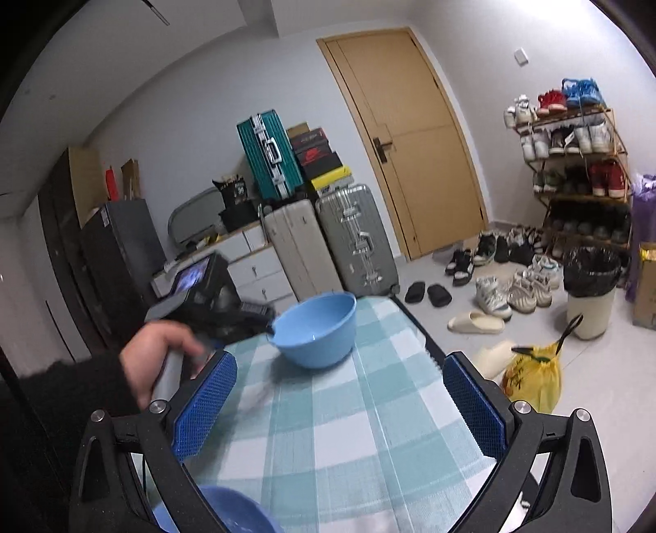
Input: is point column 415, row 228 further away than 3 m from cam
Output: no
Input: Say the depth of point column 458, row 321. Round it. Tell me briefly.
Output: 1.1 m or so.
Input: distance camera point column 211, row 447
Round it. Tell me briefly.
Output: It's 0.3 m away.
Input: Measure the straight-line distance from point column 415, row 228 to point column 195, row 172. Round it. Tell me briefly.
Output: Roughly 1.9 m.
